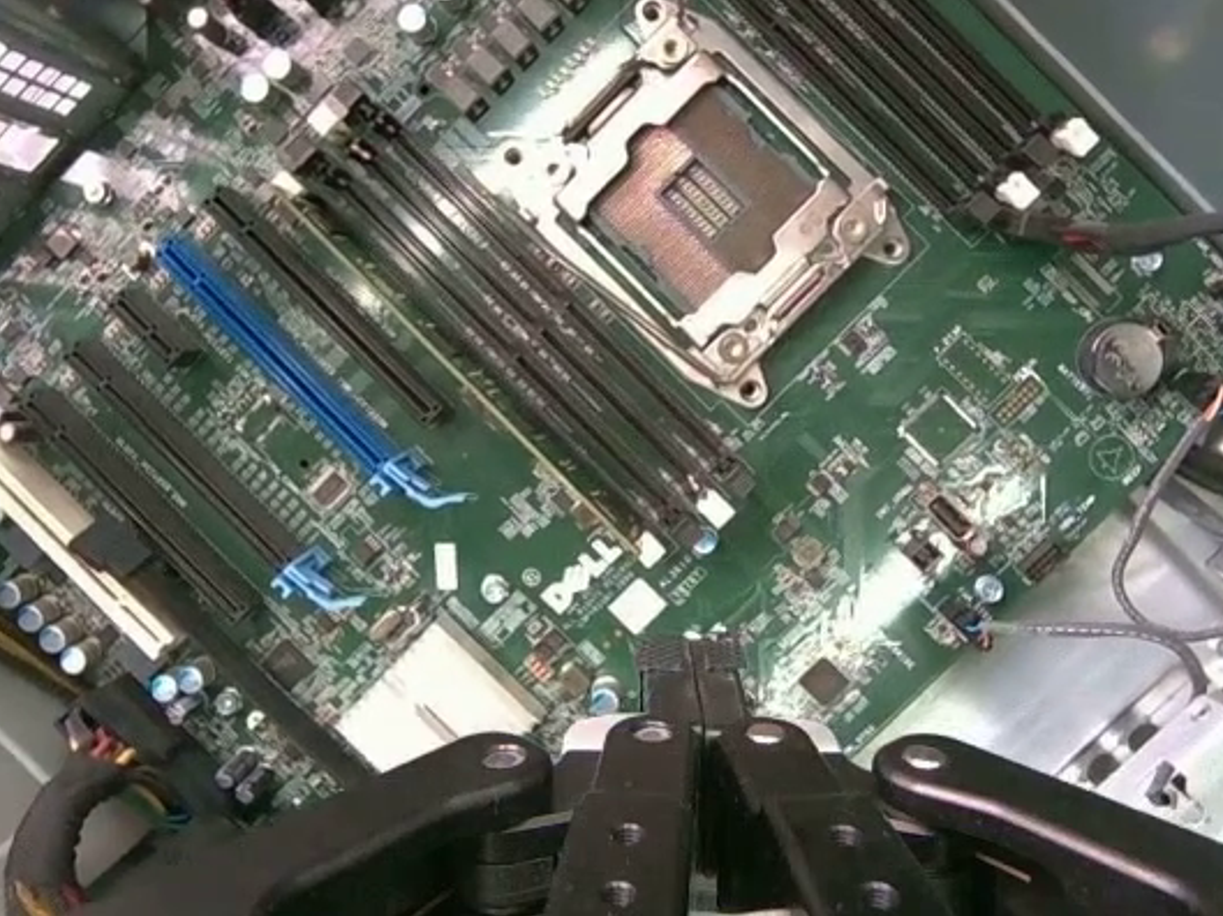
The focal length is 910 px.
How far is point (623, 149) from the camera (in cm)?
25.3
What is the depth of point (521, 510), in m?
0.27
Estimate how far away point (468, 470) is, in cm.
26.6
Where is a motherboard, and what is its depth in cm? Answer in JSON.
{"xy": [532, 292], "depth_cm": 26.1}
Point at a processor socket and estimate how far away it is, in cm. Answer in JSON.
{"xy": [697, 193], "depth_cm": 25.6}
